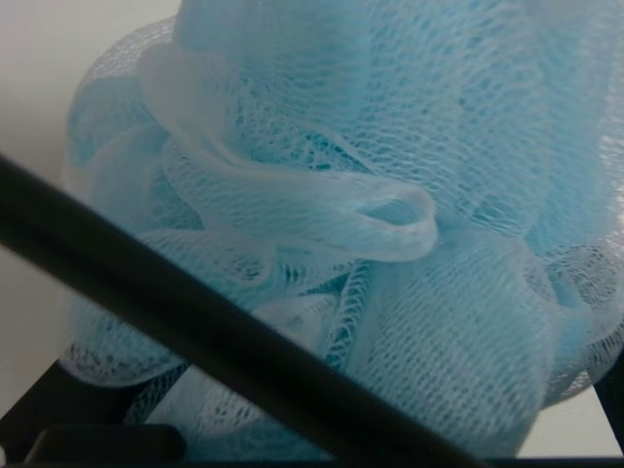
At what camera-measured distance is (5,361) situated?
0.17m

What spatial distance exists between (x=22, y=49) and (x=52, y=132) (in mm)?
32

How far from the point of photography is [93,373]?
67 mm

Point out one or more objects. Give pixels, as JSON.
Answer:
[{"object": "black cable", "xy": [123, 272]}, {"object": "pouf", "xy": [422, 162]}]

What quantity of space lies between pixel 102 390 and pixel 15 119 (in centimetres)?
14.2

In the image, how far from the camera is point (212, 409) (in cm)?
5.9

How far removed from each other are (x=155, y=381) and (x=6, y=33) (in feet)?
0.53

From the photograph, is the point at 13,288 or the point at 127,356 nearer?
the point at 127,356

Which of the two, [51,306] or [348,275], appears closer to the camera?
[348,275]

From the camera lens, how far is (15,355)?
0.17 m

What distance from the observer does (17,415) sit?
0.210 feet

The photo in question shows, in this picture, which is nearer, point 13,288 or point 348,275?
point 348,275

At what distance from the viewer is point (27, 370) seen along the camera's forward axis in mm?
170

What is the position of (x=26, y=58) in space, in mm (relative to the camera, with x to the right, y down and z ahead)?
(-105, -65, 162)

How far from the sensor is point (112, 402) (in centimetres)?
6.5

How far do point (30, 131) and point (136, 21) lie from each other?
5.8 centimetres

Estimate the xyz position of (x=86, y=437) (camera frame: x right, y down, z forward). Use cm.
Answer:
(-3.0, 2.7, 5.8)

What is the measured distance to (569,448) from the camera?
154 millimetres
